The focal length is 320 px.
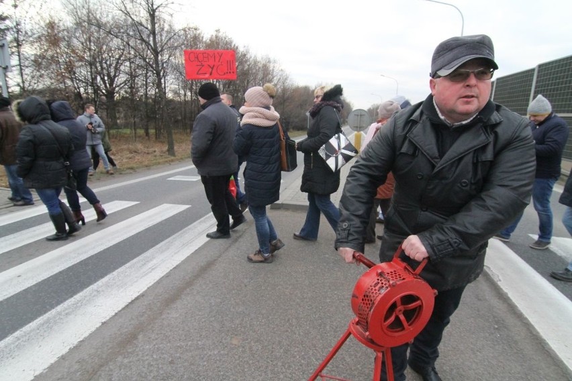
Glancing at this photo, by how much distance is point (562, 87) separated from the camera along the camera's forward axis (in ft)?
45.8

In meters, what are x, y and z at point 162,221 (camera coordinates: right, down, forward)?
(-2.12, 0.52, 5.53)

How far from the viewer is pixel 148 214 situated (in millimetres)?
5859

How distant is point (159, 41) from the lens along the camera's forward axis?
19547mm

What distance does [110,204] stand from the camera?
655 centimetres

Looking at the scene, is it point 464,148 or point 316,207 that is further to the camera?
point 316,207

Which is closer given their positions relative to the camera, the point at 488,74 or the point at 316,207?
the point at 488,74

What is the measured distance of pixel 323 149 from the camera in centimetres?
393

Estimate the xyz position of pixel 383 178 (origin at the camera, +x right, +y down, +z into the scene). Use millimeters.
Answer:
(563, -72, 1862)

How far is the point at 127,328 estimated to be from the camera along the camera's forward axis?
8.54 feet

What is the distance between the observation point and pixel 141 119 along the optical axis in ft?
86.0

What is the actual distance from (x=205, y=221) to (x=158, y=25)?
49.6 ft

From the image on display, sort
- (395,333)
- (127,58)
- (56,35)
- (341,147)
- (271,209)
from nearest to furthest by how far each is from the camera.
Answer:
(395,333) < (341,147) < (271,209) < (56,35) < (127,58)

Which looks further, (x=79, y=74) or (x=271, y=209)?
(x=79, y=74)

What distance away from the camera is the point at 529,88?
17.0 meters

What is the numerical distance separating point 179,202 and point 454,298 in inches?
232

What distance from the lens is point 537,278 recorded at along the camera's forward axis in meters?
3.58

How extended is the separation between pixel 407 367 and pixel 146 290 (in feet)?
8.02

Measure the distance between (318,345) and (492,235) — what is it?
153 cm

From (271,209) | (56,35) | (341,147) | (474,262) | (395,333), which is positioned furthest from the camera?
(56,35)

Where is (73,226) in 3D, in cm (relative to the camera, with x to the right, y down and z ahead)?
(-309, 52, 470)

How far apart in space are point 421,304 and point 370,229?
9.78ft

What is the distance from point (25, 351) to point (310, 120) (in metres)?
3.57
